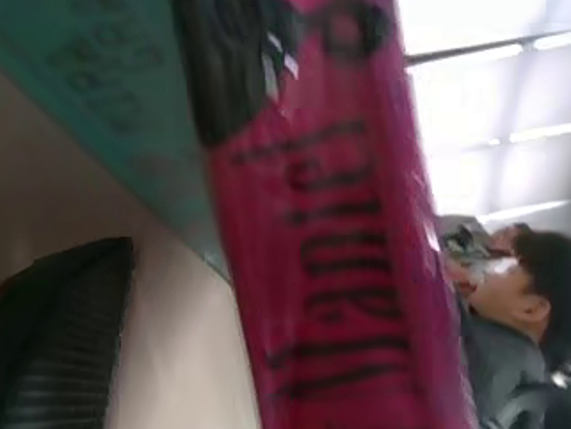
Input: Pixel <66, 298> — depth (m)?
Output: About 0.075 metres
Input: Compare the depth of pixel <280, 159> and pixel <125, 294>. Which is farther?
Output: Pixel <125, 294>
Input: which is deeper pixel <32, 82> or pixel <301, 285>
Output: Pixel <32, 82>
Input: What is the depth value of pixel <333, 291> (m)?
Output: About 0.065 metres
Input: Compute the norm of the vector from pixel <301, 285> to pixel <66, 298>. Measure in m.
Output: About 0.027 metres
